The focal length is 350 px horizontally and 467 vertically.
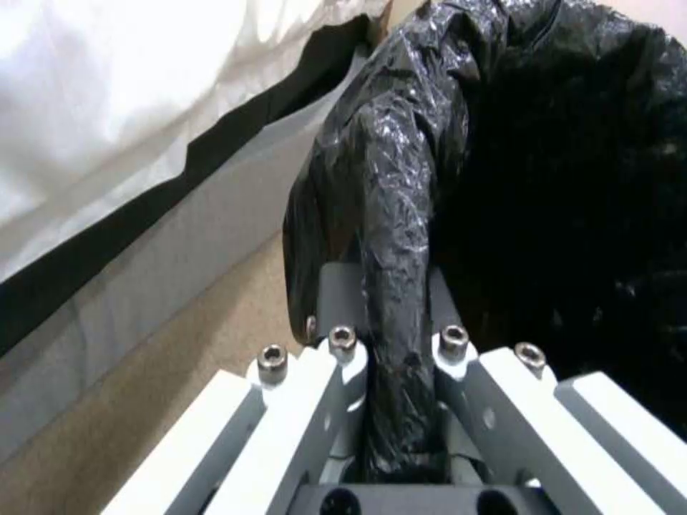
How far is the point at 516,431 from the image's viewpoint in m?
0.070

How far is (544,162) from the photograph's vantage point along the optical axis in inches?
7.25

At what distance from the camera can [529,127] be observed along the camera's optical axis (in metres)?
0.176

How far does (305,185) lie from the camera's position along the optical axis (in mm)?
144

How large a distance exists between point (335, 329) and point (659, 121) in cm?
16.7

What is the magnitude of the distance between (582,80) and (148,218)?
399 millimetres

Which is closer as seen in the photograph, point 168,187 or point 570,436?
point 570,436

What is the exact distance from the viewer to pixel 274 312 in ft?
2.065

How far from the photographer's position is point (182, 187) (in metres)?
0.437

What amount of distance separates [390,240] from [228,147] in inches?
19.03

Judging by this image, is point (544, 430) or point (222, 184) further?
point (222, 184)

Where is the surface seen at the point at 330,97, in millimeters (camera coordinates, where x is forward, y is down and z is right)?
(843, -289, -33)

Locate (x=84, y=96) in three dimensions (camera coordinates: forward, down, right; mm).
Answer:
(199, -70, -150)

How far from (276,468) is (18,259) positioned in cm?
24.2

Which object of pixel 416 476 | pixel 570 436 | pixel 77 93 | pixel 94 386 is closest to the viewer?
pixel 570 436

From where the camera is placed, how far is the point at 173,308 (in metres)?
0.542

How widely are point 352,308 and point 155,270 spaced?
1.472ft

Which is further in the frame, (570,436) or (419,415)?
(419,415)

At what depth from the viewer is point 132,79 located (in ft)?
0.746

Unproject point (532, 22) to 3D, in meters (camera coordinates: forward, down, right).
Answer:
(0.147, -0.075, 0.080)

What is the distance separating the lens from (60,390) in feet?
1.331

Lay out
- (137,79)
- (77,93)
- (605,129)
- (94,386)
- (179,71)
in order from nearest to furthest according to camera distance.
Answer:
1. (605,129)
2. (77,93)
3. (137,79)
4. (179,71)
5. (94,386)
